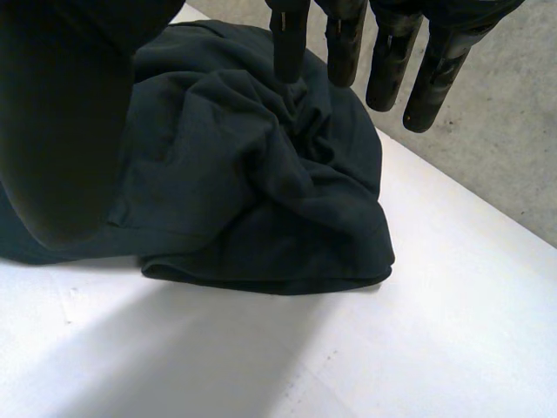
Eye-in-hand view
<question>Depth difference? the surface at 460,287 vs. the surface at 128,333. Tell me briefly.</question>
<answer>Looks like 0.163 m.</answer>
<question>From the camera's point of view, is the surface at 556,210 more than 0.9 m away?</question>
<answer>No.</answer>
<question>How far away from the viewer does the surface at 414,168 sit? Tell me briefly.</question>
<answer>Estimated at 0.597 m.</answer>
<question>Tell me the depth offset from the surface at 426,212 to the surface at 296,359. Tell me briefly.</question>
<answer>Depth difference is -0.230 m.</answer>
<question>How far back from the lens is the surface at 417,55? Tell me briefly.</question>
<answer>Estimated at 0.597 m.</answer>
